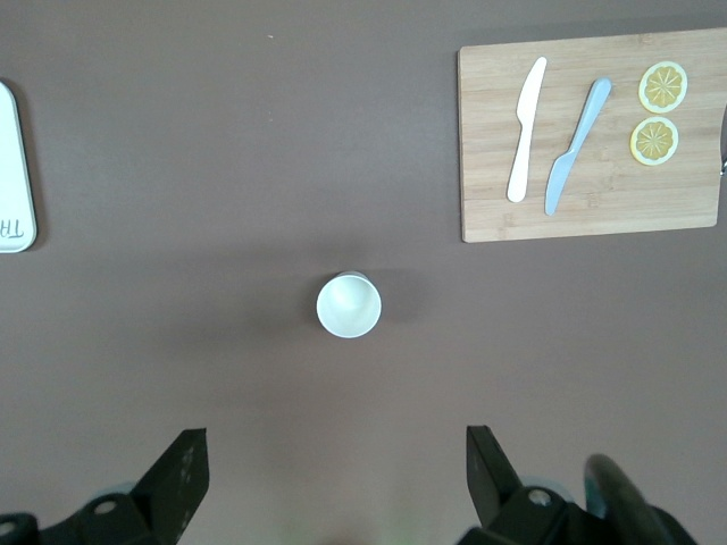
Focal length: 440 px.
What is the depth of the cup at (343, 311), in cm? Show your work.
True size ~ 8.4 cm
Edge pixels: (326, 329), (372, 283)
Apparent size = sqrt((372 - 326)**2 + (329 - 283)**2) = 65 px
Distance from the camera = focal length * true size / apparent size = 440 * 8.4 / 65 = 56.9 cm
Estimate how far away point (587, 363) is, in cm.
62.0
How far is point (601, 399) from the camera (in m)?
0.631
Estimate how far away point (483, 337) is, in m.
0.612
